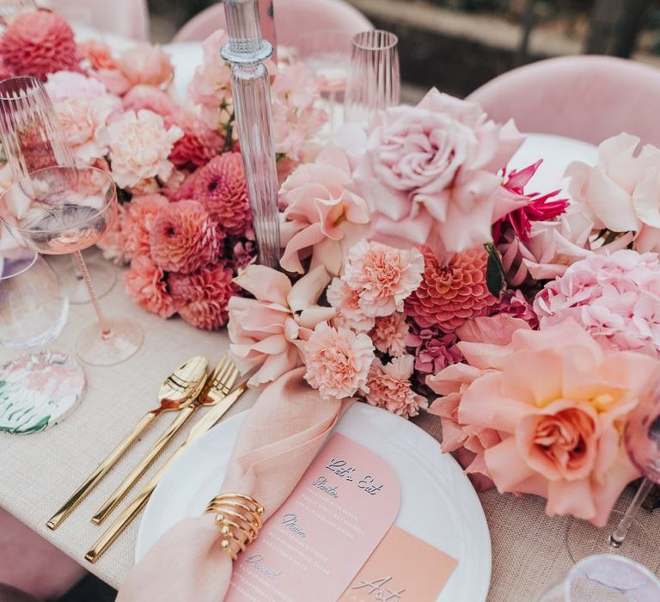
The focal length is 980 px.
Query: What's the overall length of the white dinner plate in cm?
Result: 23.5 cm or so.
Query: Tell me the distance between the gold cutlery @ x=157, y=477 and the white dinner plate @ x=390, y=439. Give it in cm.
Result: Close to 18.3 cm.
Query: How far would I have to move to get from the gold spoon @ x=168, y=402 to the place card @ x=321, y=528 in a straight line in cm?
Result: I'd say 18.3 cm.
